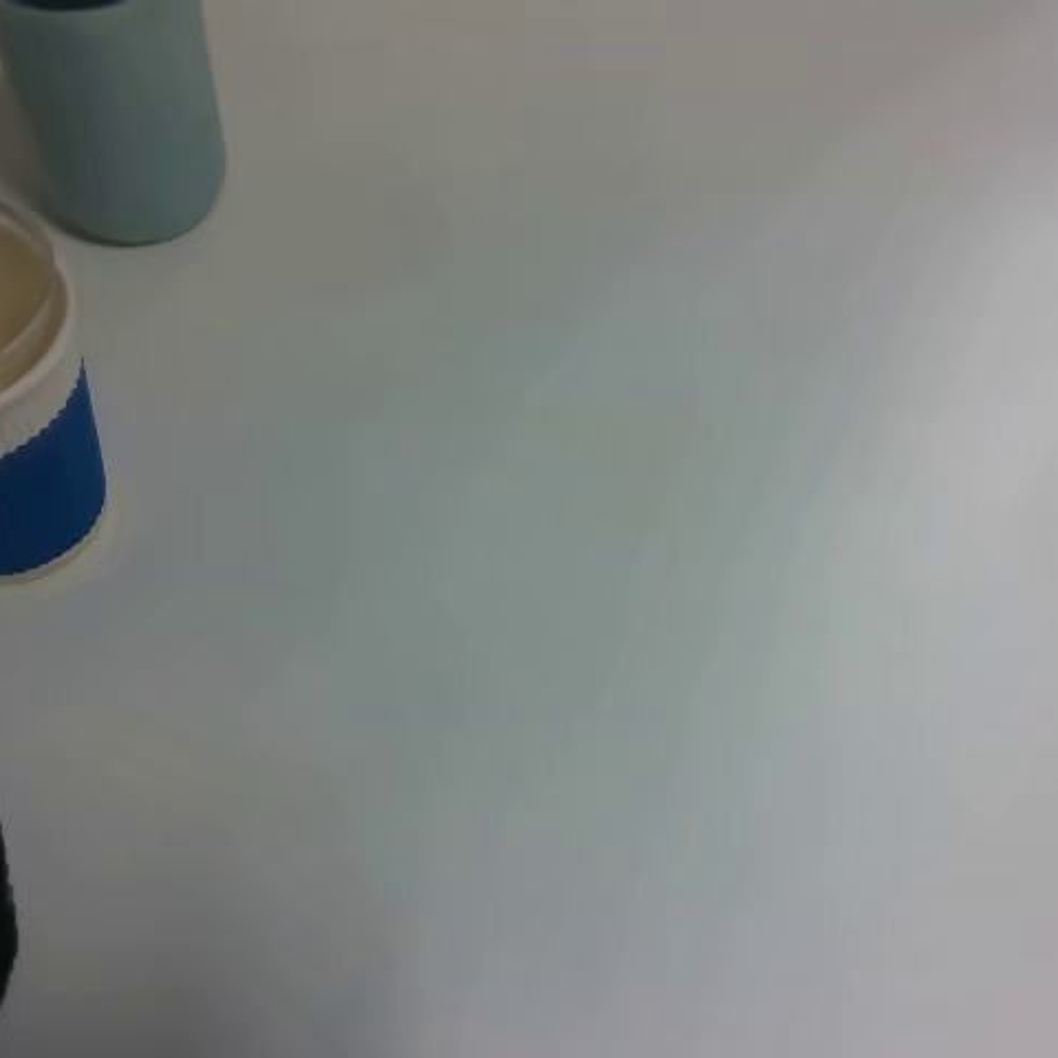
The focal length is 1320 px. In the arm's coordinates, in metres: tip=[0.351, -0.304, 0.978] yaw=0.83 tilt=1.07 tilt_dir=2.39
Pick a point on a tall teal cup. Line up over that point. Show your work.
Tall teal cup: at (111, 76)
Spot straight below the gripper: below the picture
Gap right in the picture ≈ -0.122 m
Gap up in the picture ≈ 0.306 m
Picture right, in the arm's axes = (cos(yaw), sin(yaw)) = (cos(0.83), sin(0.83)) = (0.675, 0.738)
Picture up, in the arm's axes = (-sin(yaw), cos(yaw)) = (-0.738, 0.675)
Move = gap right × picture right + gap up × picture up = -0.122 × (0.675, 0.738) + 0.306 × (-0.738, 0.675) = (-0.308, 0.117) m
Target = tip + move = (0.351, -0.304) + (-0.308, 0.117) = (0.043, -0.187) m
Length of the move = √((-0.308)² + 0.117²) = 0.329 m
Lined up before the move (within 0.02 m)? 0.329 ≥ 0.02, so no
